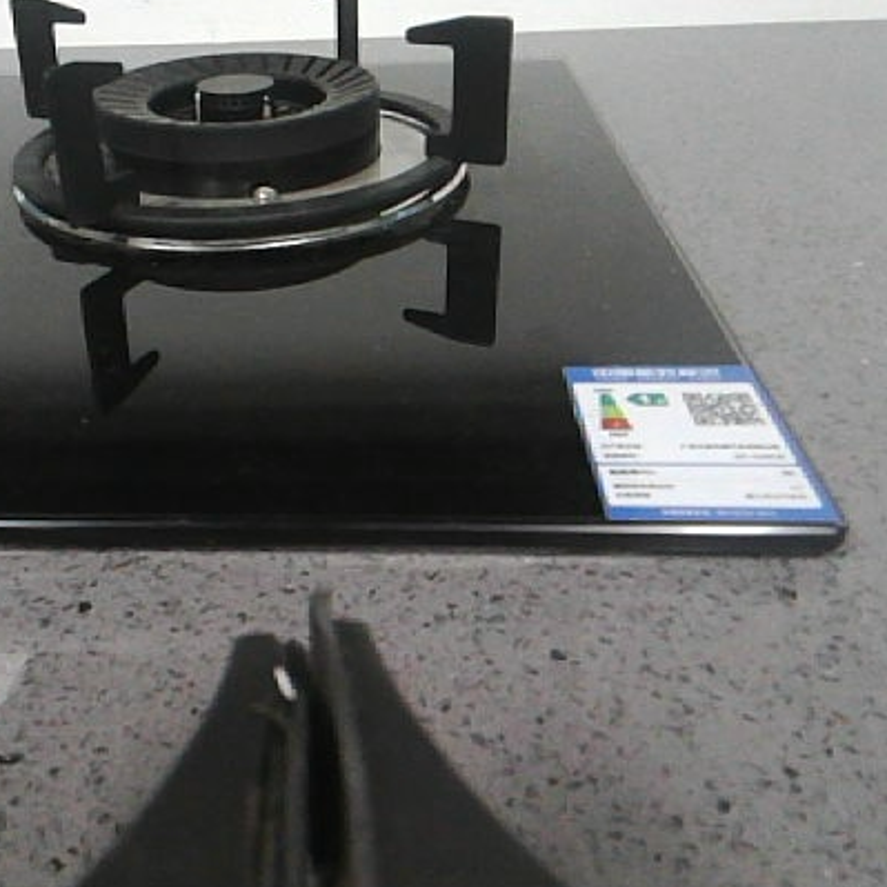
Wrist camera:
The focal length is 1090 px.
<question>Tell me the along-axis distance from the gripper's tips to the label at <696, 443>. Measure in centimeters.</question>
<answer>13.5</answer>
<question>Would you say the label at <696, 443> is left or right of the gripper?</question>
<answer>right</answer>
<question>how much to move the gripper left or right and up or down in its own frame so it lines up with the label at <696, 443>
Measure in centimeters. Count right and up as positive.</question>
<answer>[9.0, -2.3]</answer>
